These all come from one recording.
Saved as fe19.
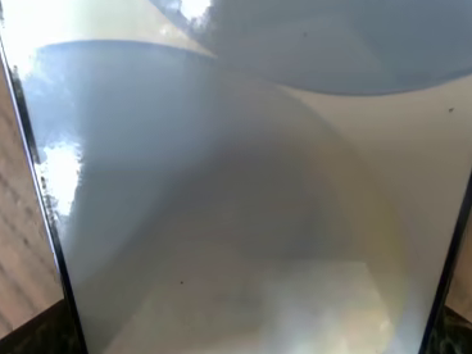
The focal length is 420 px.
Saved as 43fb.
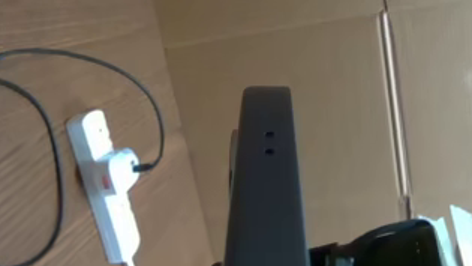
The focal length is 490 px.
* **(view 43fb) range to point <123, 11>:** 83.9cm
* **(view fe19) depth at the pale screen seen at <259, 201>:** 7.2cm
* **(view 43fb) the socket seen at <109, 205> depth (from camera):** 65.5cm
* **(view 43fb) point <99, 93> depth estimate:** 72.0cm
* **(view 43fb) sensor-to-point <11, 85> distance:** 53.2cm
